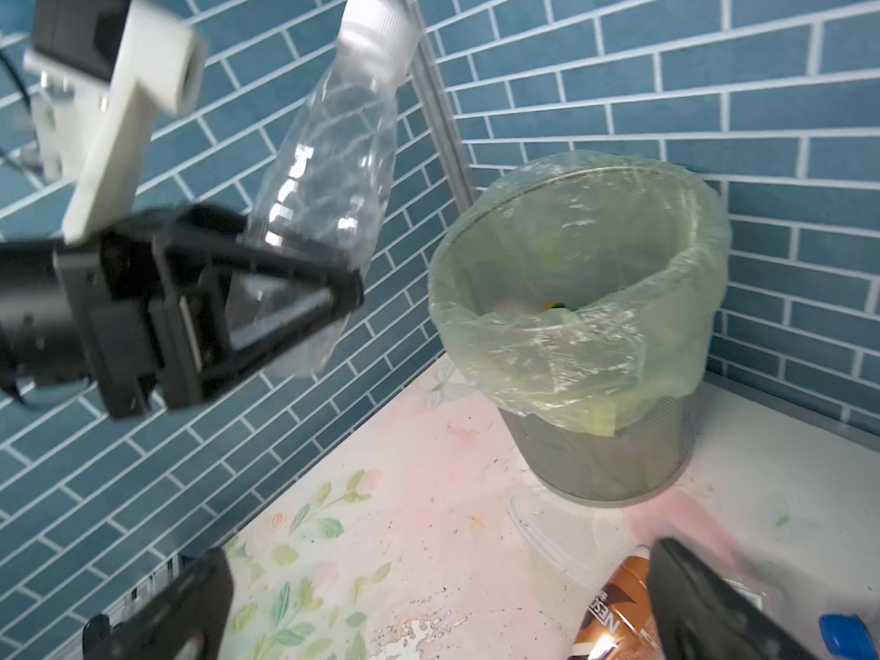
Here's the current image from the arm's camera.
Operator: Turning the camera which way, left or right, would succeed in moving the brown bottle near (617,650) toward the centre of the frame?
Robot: Right.
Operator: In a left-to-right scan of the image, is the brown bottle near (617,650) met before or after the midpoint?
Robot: After.
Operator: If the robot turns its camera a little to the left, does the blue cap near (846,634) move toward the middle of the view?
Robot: No.
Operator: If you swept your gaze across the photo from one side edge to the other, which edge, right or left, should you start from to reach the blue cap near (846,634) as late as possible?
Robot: Left.
